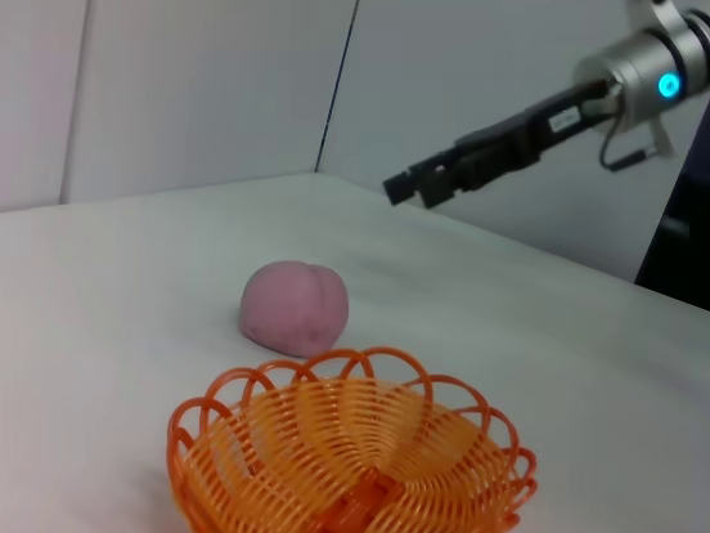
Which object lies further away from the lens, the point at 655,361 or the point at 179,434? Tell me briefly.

The point at 655,361 is the farther one.

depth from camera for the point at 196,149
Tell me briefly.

Somewhere near 27.8 inches.

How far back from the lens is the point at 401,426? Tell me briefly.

That's 13.6 inches.

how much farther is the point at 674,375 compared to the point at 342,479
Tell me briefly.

About 9.3 inches further away.

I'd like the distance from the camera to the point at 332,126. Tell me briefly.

35.8 inches or so.

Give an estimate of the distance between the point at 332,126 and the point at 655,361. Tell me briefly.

Around 18.7 inches.

